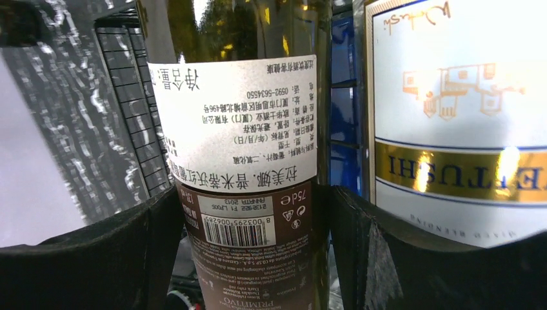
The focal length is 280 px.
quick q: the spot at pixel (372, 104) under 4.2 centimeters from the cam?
nope
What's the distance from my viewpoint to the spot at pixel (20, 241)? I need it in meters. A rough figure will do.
0.59
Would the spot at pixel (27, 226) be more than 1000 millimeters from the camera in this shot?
nope
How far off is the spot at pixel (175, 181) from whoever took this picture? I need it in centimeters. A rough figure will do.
12
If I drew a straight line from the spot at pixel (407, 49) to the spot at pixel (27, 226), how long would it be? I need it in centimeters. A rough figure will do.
80
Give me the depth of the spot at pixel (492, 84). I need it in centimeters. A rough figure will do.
7
